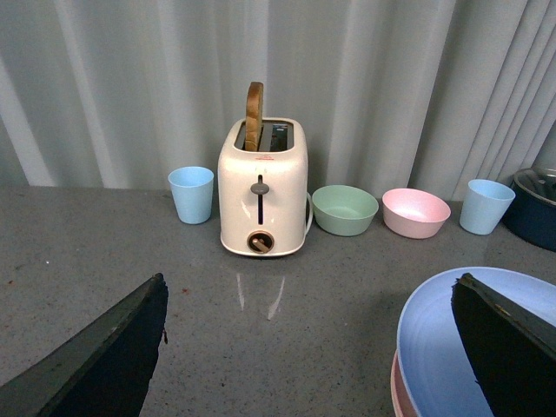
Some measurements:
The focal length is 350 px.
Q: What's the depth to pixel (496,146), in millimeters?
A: 653 mm
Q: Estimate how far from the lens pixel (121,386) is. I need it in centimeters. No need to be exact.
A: 8 cm
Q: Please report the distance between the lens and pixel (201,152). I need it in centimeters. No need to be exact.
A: 69 cm
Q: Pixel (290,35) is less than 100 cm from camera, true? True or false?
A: true
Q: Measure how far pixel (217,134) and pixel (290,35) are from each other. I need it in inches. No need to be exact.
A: 9 in
